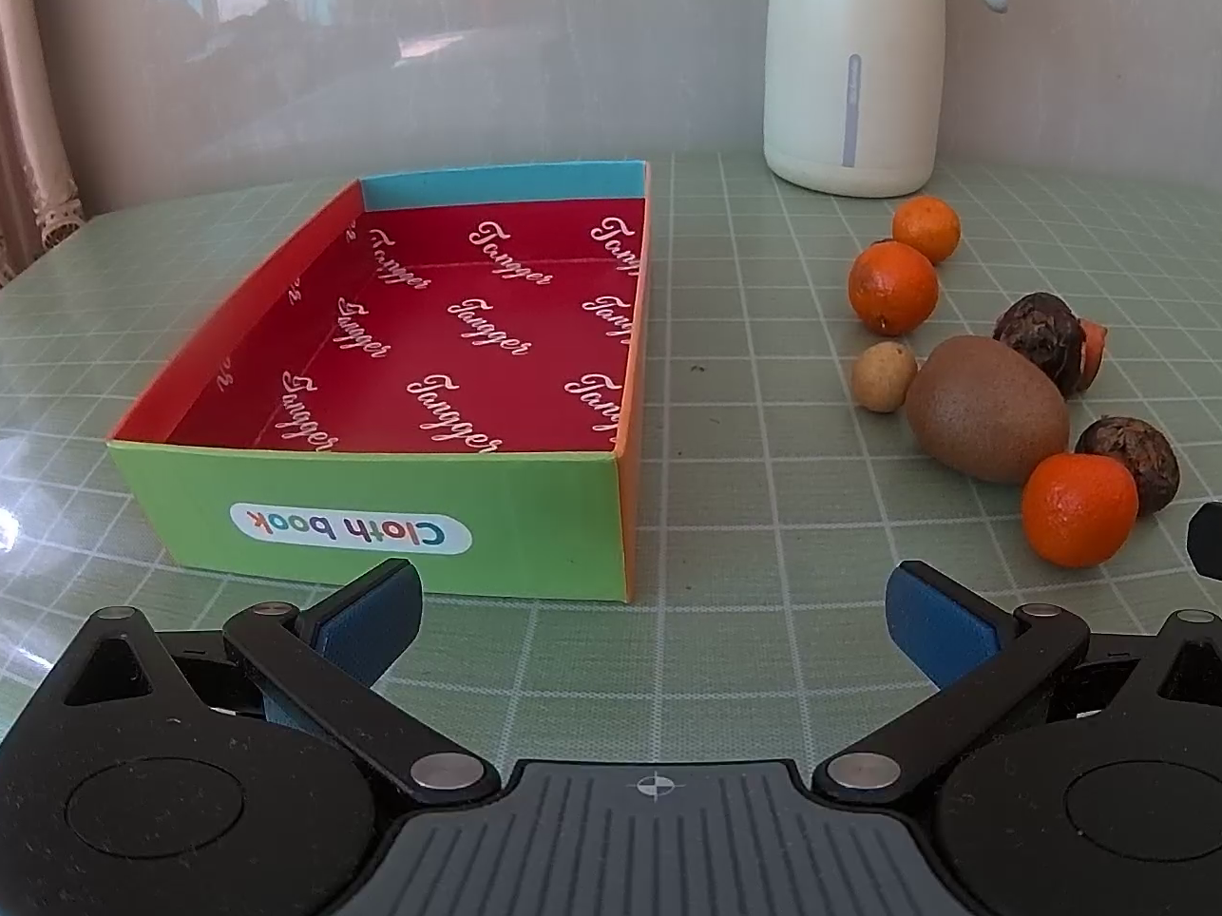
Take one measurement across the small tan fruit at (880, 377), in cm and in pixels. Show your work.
Physical size ≈ 2.9 cm
Opposite edges: (866, 409), (896, 342)
Size in pixels = sqrt((896 - 866)^2 + (409 - 342)^2) = 73 px
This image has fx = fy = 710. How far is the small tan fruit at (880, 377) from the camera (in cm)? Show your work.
Distance from the camera = focal length * physical size / size in pixels = 710 * 2.9 / 73 = 28.2 cm
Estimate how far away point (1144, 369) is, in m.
0.296
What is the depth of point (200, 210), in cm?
52.8
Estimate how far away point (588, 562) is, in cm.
19.1
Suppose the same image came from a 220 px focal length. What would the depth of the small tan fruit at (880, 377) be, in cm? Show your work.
Distance from the camera = focal length * physical size / size in pixels = 220 * 2.9 / 73 = 8.7 cm
